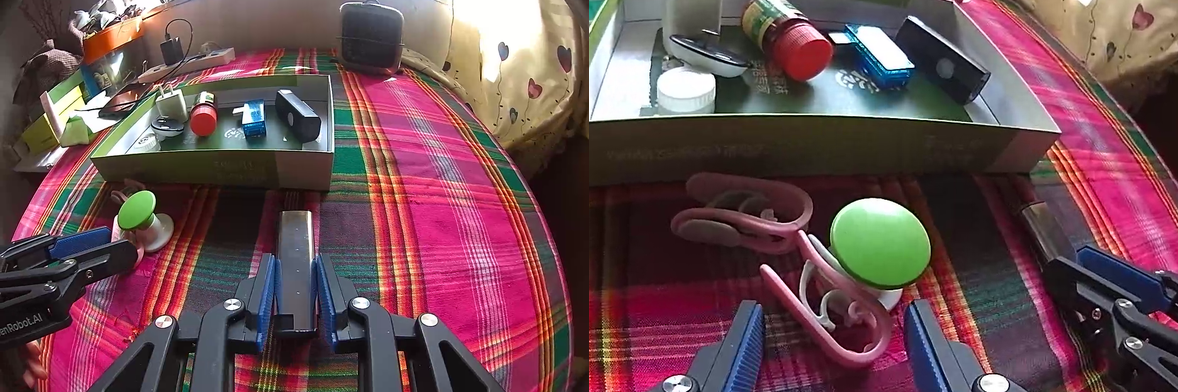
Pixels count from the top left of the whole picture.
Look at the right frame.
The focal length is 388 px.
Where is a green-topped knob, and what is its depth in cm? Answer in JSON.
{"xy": [879, 241], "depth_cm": 12.1}
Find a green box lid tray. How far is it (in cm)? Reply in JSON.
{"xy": [794, 151], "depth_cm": 15.2}
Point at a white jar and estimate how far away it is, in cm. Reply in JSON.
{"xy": [686, 90], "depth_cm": 15.4}
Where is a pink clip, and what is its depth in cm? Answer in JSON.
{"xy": [832, 318], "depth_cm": 12.3}
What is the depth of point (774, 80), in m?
0.201
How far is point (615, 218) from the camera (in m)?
0.135
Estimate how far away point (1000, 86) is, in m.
0.225
